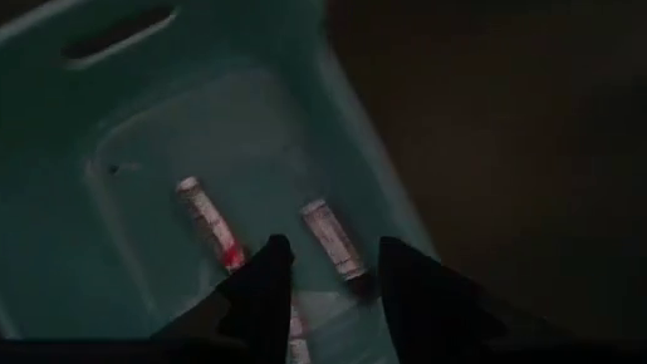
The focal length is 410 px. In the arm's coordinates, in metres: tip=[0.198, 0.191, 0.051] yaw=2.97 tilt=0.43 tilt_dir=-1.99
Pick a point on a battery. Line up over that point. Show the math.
Battery: at (322, 222)
Where the gripper would land: (307, 243)
Offset right in the image ≈ 0.006 m
Offset up in the image ≈ 0.008 m
Image right, in the arm's axes = (cos(yaw), sin(yaw)) = (cos(2.97), sin(2.97)) = (-0.985, 0.171)
Image up, in the arm's axes = (-sin(yaw), cos(yaw)) = (-0.171, -0.985)
Move = offset right * image right + offset up * image up = 0.006 * (-0.985, 0.171) + 0.008 * (-0.171, -0.985) = (-0.007, -0.007) m
Target = tip + move = (0.198, 0.191) + (-0.007, -0.007) = (0.191, 0.184) m
Length of the move = sqrt((-0.007)^2 + (-0.007)^2) = 0.010 m
Lined up before the move (within 0.02 m)? 0.010 < 0.02, so yes
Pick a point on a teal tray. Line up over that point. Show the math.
Teal tray: at (68, 126)
Where the gripper would land: (307, 243)
Offset right in the image ≈ -0.079 m
Offset up in the image ≈ 0.039 m
Image right, in the arm's axes = (cos(yaw), sin(yaw)) = (cos(2.97), sin(2.97)) = (-0.985, 0.171)
Image up, in the arm's axes = (-sin(yaw), cos(yaw)) = (-0.171, -0.985)
Move = offset right * image right + offset up * image up = -0.079 * (-0.985, 0.171) + 0.039 * (-0.171, -0.985) = (0.071, -0.052) m
Target = tip + move = (0.198, 0.191) + (0.071, -0.052) = (0.269, 0.139) m
Length of the move = sqrt(0.071^2 + (-0.052)^2) = 0.088 m
Lined up before the move (within 0.02 m)? 0.088 >= 0.02, so no
